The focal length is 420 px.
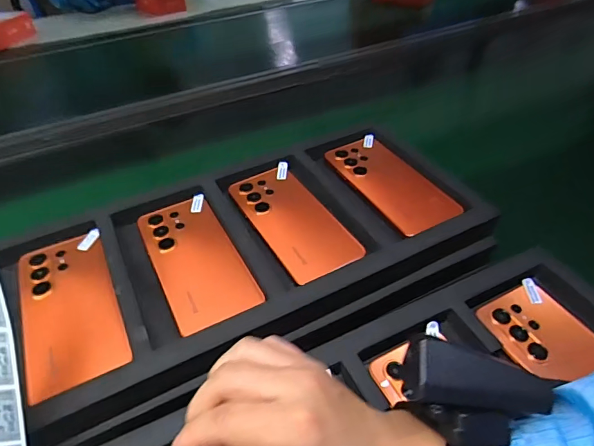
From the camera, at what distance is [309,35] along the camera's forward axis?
183.8cm

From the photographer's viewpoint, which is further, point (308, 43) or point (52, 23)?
point (308, 43)

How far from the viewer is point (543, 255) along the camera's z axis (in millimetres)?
438

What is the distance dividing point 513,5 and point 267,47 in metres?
0.912

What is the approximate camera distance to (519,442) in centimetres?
21.6

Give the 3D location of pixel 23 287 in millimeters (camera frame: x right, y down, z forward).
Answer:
(-252, 59, 387)

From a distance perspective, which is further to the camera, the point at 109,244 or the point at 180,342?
the point at 109,244

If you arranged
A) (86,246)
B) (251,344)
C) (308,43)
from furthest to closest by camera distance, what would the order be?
(308,43) > (86,246) > (251,344)

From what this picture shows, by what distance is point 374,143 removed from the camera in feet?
1.764

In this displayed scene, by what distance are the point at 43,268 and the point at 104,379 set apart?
0.152 metres

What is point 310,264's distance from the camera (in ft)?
1.303

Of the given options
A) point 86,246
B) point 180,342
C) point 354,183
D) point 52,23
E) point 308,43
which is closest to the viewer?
point 180,342

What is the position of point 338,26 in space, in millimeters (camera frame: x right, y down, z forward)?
(174, -824, 1768)

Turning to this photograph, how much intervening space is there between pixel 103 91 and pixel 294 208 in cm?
132.0

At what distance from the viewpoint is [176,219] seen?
0.449 meters

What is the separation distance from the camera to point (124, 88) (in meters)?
1.494

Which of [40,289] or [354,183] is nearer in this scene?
[40,289]

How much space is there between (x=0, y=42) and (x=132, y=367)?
1.133 m

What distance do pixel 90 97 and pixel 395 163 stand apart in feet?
4.465

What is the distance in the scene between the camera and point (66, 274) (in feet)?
1.319

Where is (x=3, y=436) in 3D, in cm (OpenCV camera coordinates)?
(-18.3, 13.3, 26.2)

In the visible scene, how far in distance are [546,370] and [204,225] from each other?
34.2 centimetres

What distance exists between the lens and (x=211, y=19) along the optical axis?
50.94 inches
